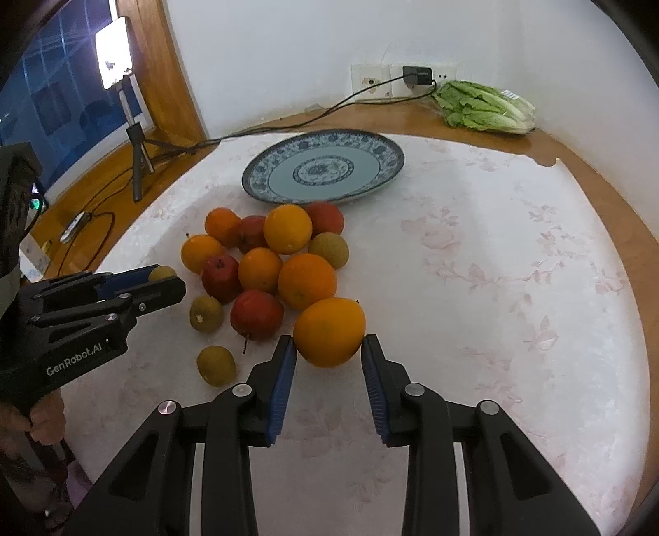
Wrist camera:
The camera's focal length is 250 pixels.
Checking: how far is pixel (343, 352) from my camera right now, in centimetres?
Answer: 11
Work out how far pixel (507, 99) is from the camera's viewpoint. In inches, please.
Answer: 12
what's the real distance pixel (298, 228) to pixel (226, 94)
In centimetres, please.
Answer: 45
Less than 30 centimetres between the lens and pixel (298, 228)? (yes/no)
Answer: yes
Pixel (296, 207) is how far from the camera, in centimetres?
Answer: 17
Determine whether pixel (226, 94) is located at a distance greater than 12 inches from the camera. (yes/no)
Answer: yes
